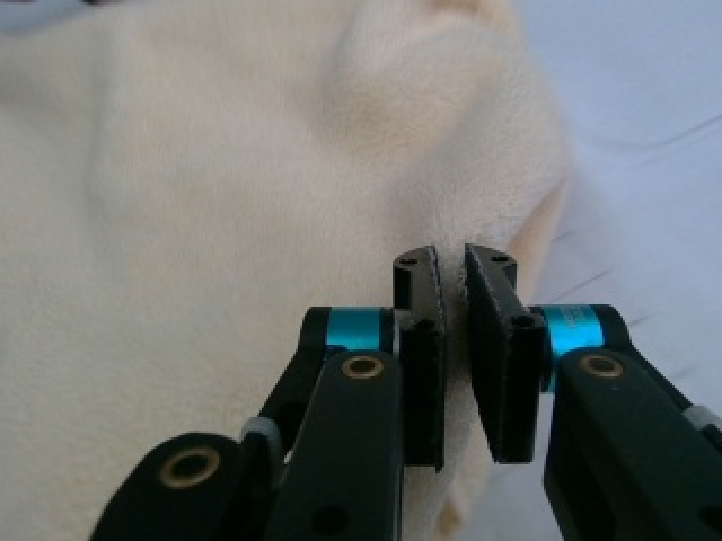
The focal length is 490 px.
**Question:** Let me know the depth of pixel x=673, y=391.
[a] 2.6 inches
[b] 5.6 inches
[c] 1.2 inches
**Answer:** [a]

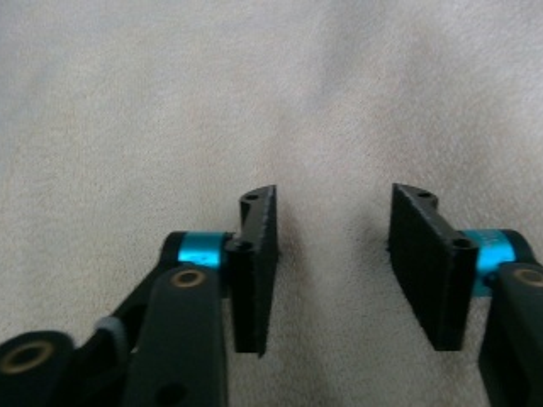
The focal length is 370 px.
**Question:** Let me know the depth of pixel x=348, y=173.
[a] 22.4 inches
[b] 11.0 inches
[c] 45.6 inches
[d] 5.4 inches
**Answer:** [d]

